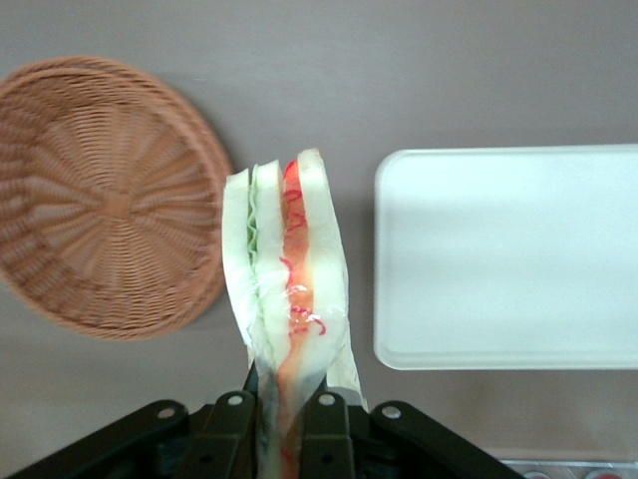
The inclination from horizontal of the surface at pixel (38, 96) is 61°.
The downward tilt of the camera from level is 75°.
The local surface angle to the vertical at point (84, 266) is 88°.
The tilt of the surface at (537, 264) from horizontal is 0°.
